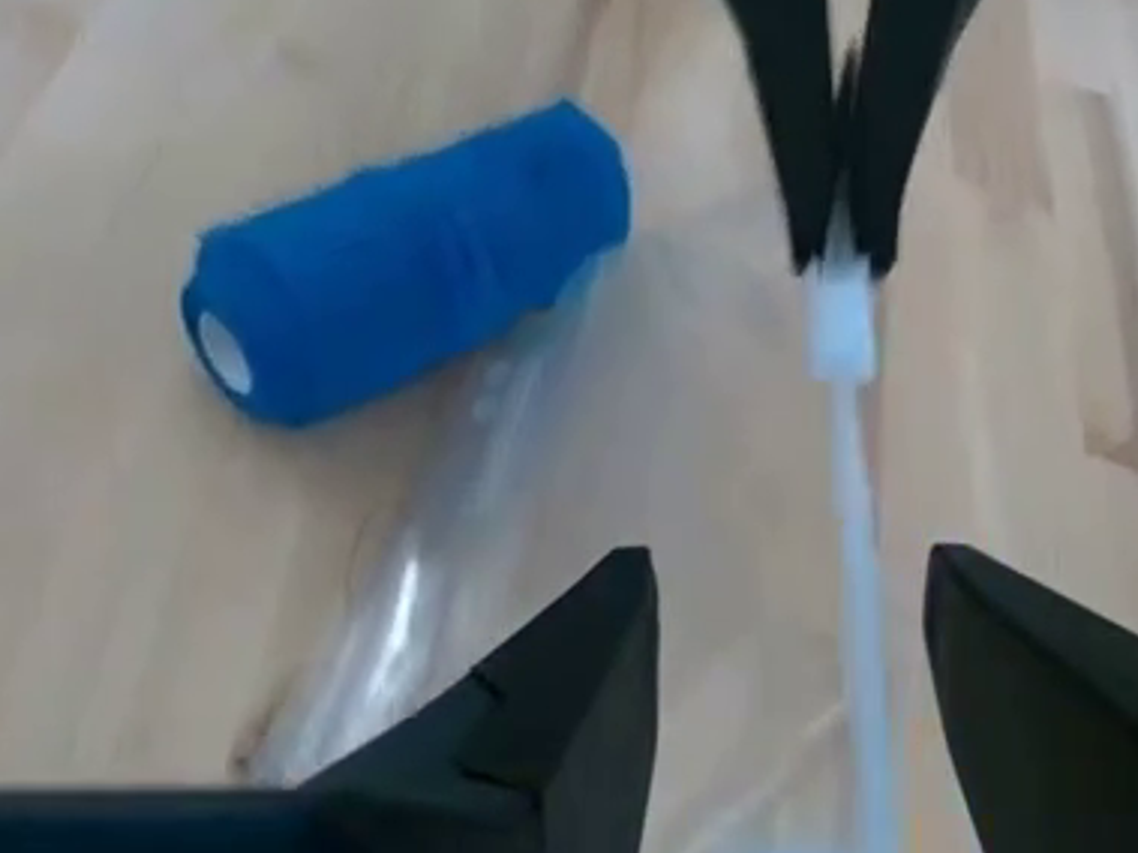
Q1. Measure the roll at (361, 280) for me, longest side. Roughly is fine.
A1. 11 centimetres

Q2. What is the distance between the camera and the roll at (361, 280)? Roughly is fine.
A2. 20 centimetres

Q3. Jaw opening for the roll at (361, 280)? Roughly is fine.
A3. 4 centimetres

